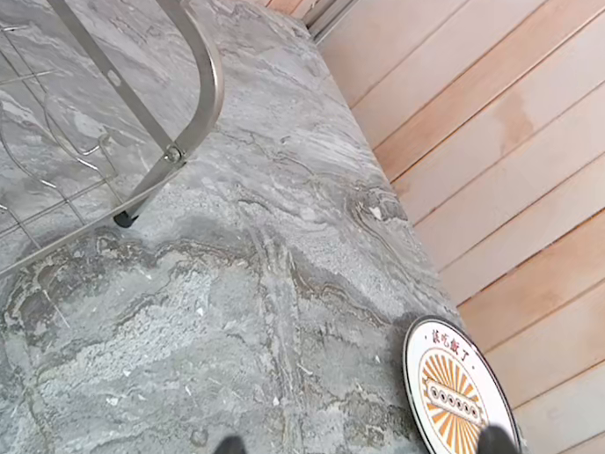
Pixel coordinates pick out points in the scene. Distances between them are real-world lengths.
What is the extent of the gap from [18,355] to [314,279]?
0.867 ft

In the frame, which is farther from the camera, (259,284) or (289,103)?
(289,103)

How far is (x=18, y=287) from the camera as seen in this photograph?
38.4cm

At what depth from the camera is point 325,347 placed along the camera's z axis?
537 millimetres

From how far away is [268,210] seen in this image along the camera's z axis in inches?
22.58

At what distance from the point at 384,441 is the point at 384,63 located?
18.66 inches

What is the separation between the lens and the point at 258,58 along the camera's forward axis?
0.695m

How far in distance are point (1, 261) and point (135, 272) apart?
0.284ft

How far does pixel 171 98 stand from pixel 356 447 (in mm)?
326

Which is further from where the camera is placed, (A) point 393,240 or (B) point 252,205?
(A) point 393,240

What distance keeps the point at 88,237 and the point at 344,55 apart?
519 millimetres

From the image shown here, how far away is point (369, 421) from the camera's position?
20.75 inches

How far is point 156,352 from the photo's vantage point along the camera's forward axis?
1.395 ft

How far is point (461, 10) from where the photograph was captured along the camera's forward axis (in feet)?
2.415

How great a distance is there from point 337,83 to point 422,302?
0.339 m

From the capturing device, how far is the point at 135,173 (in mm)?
485

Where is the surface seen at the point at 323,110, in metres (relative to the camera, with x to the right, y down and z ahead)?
(0.028, -0.141, 0.741)

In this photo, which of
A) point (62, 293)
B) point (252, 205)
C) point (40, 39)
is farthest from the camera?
point (252, 205)

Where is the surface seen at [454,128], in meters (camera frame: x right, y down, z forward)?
(0.203, -0.123, 0.760)

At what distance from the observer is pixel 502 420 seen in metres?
0.643

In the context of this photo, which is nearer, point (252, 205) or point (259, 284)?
point (259, 284)

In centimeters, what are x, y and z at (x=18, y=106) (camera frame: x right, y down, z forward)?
(-20.1, -8.5, 44.1)

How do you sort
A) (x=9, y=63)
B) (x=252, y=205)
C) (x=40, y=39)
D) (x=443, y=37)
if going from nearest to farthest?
(x=9, y=63), (x=40, y=39), (x=252, y=205), (x=443, y=37)
